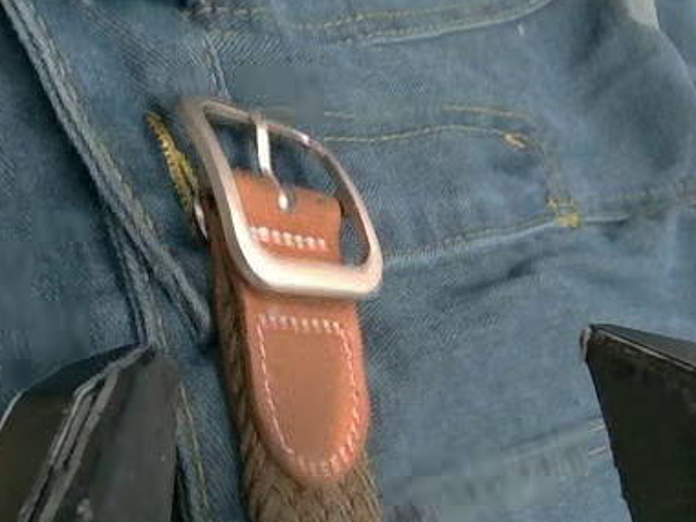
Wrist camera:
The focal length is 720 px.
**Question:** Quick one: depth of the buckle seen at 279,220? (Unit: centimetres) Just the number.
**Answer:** 12.5

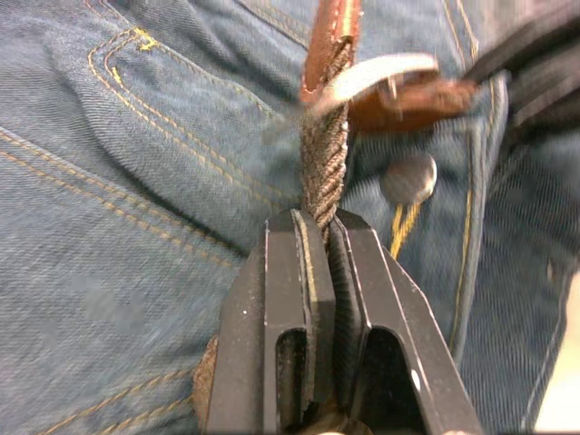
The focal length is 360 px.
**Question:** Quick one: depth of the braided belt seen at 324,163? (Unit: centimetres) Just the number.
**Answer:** 8.1

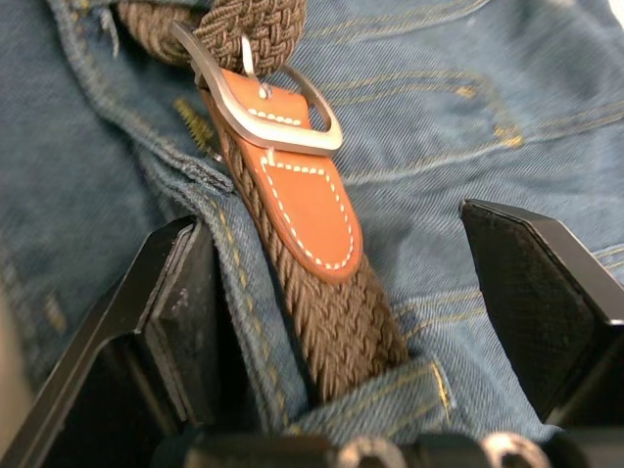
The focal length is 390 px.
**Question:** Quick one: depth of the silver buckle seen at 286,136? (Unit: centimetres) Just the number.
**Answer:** 8.8

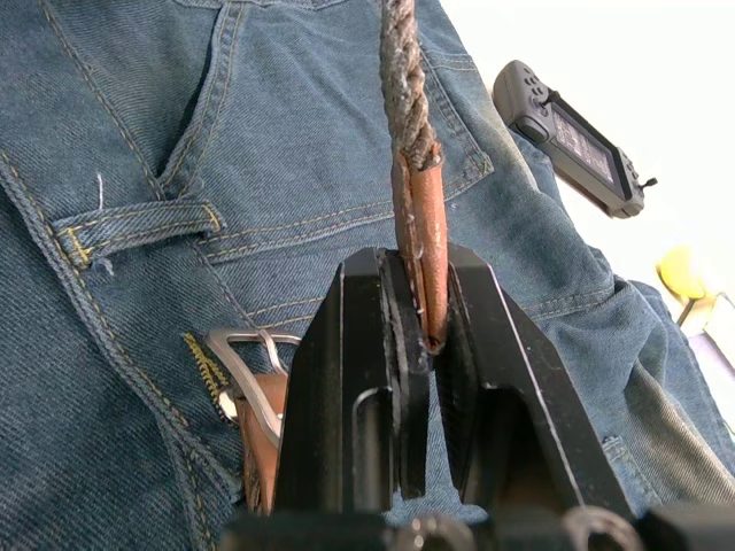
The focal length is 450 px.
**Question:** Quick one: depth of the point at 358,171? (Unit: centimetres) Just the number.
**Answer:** 24.0

